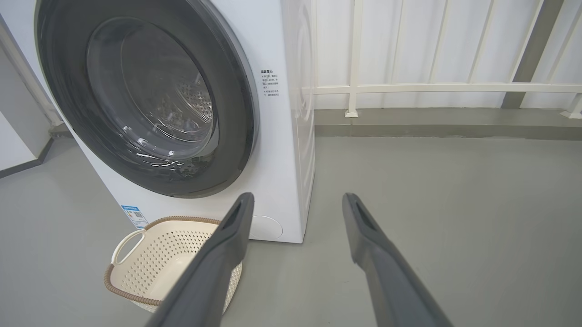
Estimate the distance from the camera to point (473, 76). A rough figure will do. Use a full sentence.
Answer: Along the camera's viewing axis, point (473, 76) is 104 centimeters out.
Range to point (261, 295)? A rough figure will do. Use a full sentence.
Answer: The camera depth at point (261, 295) is 54 centimeters.
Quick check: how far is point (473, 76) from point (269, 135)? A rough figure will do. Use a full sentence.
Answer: Measured point to point, point (473, 76) and point (269, 135) are 116 centimeters apart.
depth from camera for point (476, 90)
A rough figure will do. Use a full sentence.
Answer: From the lens, point (476, 90) is about 106 centimeters away.
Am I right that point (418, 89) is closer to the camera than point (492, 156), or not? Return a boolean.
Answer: false
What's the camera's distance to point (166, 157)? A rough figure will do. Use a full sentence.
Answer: Point (166, 157) sits 54 centimeters from the camera.
